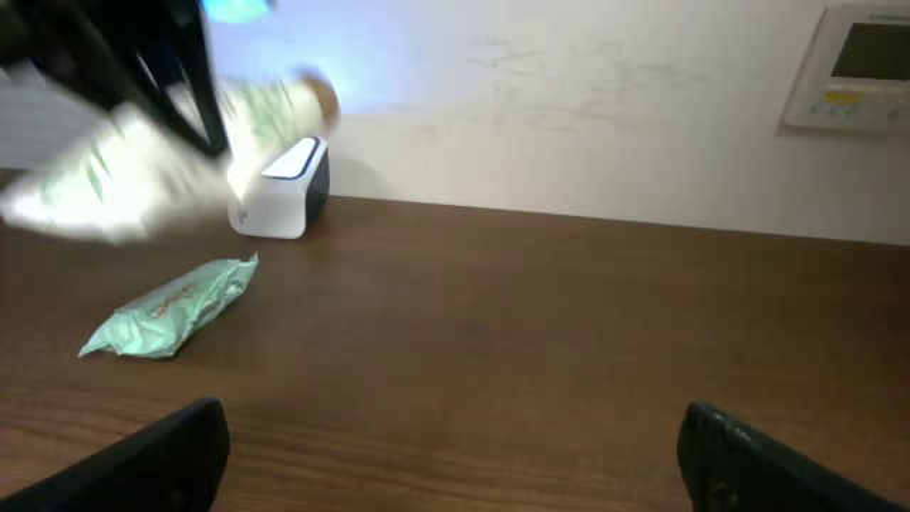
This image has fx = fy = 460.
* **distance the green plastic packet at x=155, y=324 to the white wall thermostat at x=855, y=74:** 72 centimetres
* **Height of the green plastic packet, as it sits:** 4 centimetres
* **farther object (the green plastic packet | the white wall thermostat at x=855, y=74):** the white wall thermostat
